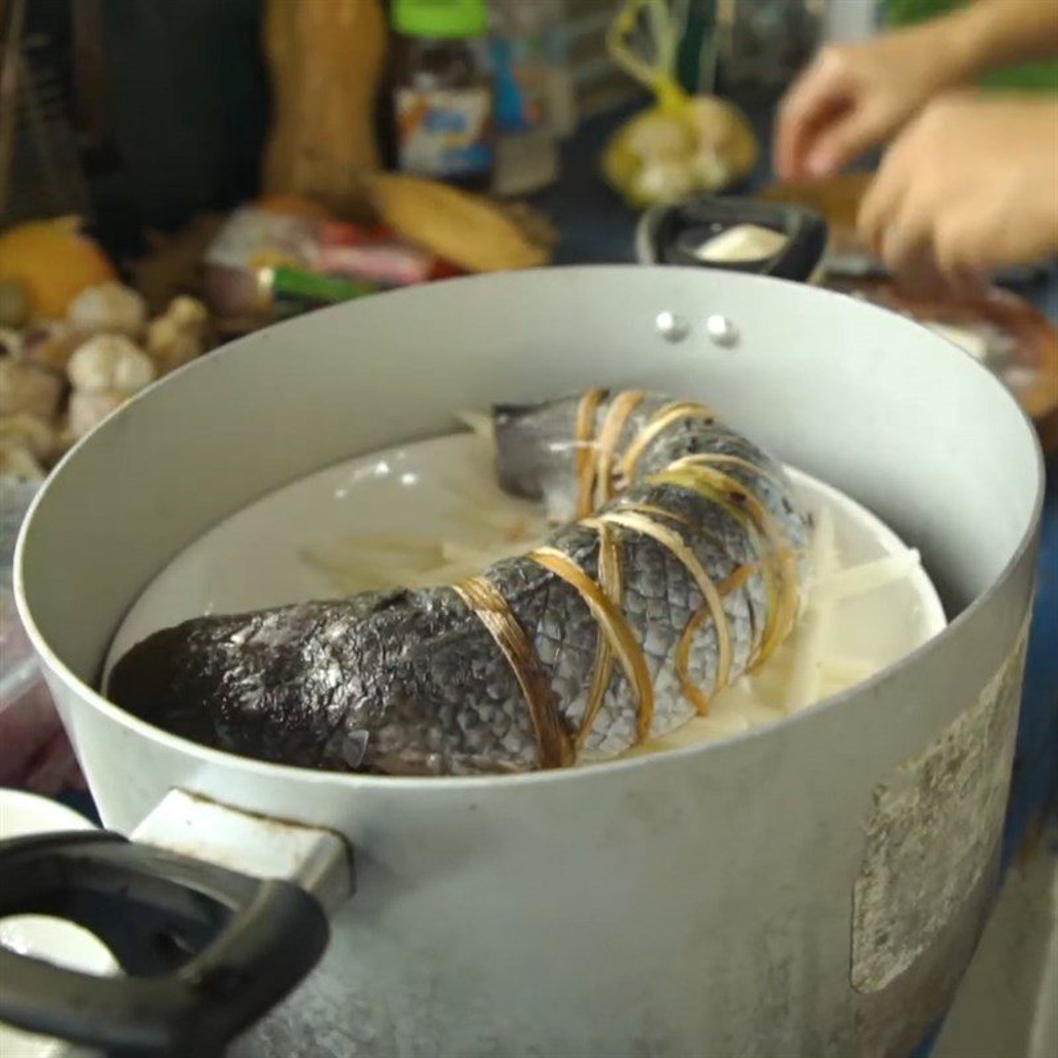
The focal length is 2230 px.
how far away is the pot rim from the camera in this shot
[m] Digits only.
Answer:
0.681
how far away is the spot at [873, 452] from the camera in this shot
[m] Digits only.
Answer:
0.986
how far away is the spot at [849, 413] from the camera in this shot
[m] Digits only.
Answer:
0.987
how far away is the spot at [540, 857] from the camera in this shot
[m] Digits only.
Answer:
0.693
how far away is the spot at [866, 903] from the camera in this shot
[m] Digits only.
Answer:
0.754
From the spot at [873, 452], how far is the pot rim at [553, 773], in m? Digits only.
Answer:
0.355
